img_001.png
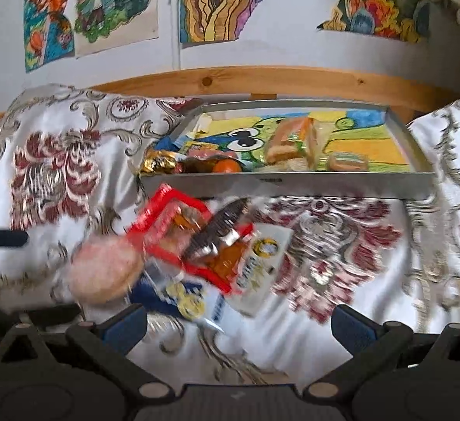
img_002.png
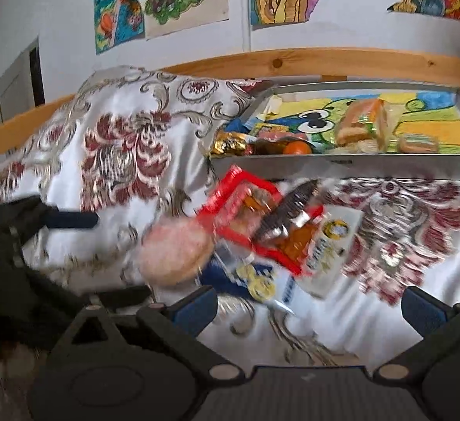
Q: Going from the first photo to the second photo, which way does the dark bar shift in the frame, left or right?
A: Right
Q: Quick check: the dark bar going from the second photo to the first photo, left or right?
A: Left
